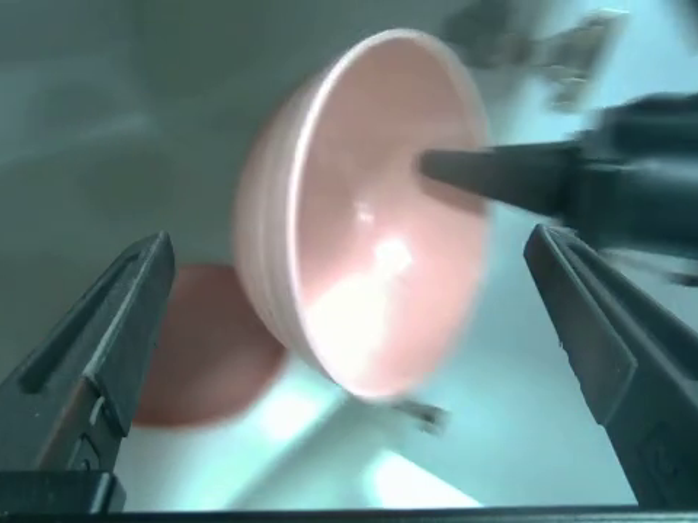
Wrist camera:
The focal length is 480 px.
In this picture, how far from the camera is point x=76, y=401? (in inches) Answer: 3 inches
In this picture, how far from the camera is point x=79, y=435? (in inches) Answer: 3 inches
In this picture, how far from the camera is point x=570, y=323? (in inches) Answer: 4 inches
In this picture, how far from the camera is point x=528, y=401? (in inches) Answer: 19 inches
In this picture, how far from the camera is point x=639, y=378? (in inches) Answer: 3 inches
In this picture, how far from the camera is point x=82, y=387? (in inches) Answer: 3 inches
Estimate how far from the lens point x=650, y=436 is. (in inches) Answer: 3 inches
